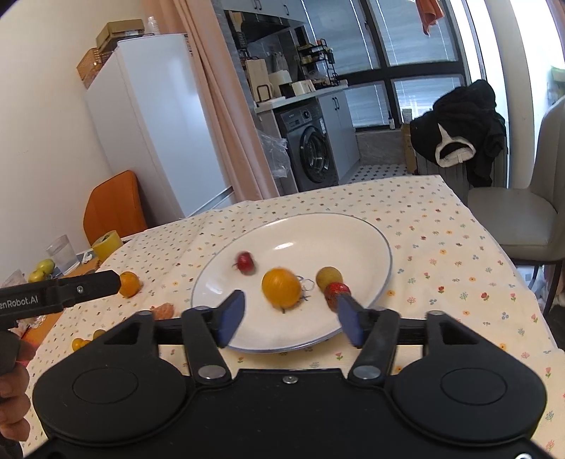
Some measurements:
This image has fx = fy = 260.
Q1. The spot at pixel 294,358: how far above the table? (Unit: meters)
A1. 0.000 m

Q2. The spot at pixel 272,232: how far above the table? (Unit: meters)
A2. 0.030 m

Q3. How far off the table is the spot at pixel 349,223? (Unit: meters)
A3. 0.032 m

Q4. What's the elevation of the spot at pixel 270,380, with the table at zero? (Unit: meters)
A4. 0.129 m

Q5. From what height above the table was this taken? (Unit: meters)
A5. 0.182 m

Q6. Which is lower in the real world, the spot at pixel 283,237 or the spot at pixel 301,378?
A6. the spot at pixel 283,237

